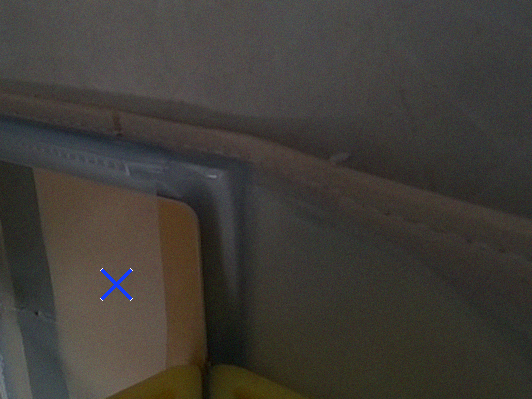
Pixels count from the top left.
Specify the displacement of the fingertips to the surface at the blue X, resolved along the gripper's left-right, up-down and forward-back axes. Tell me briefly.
Move 1.7 centimetres to the left, 0.9 centimetres up and 2.0 centimetres forward.
